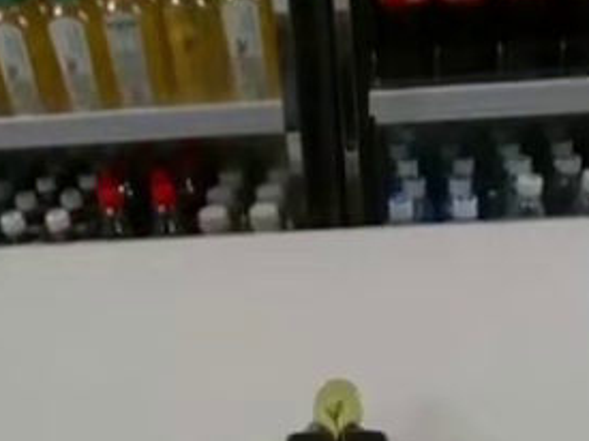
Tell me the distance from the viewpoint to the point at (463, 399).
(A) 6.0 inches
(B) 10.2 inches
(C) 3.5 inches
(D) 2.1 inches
B
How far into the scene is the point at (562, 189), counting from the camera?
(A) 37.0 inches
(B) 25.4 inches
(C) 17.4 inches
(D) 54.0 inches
A
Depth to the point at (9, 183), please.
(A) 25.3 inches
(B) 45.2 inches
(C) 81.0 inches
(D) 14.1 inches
B
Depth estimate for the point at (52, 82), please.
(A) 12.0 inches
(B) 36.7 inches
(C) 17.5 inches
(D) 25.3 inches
B
